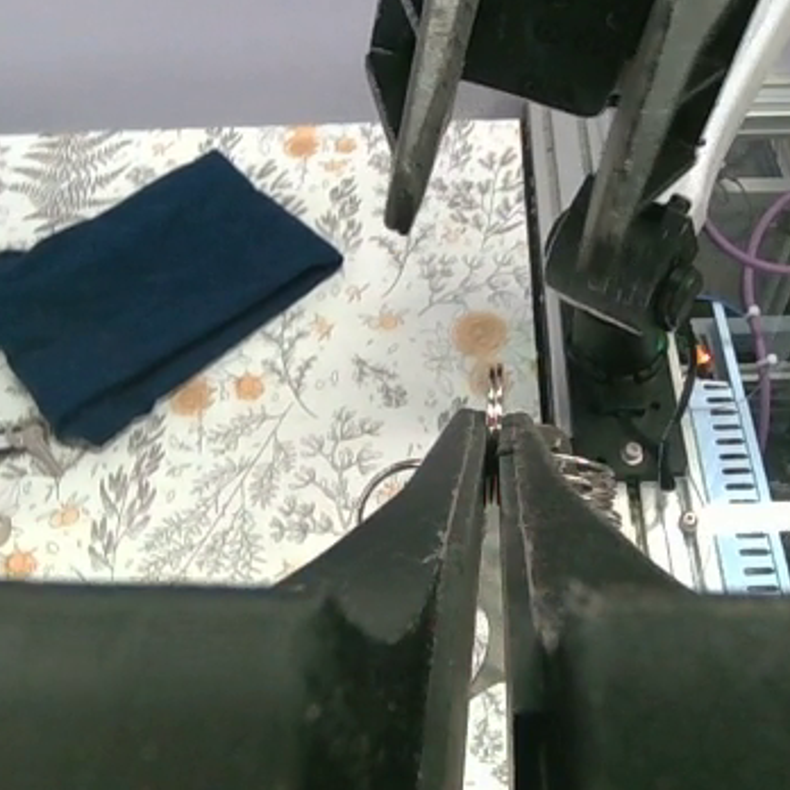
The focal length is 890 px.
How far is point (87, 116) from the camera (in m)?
0.82
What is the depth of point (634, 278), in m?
0.49
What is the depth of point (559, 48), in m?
0.21
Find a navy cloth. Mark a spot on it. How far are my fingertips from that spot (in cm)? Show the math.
Where the fingertips would meet: pixel (480, 431), depth ≈ 14.9 cm
Navy cloth: pixel (137, 296), depth ≈ 62.4 cm
Forward = object depth - fingertip depth = 62.4 - 14.9 = 47.5 cm
Right of the fingertips ≈ -25.5 cm
Down from the fingertips ≈ -3.6 cm
Straight-line distance = √(forward² + right² + down²) = √(47.5² + (-25.5)² + (-3.6)²) = 54.0 cm
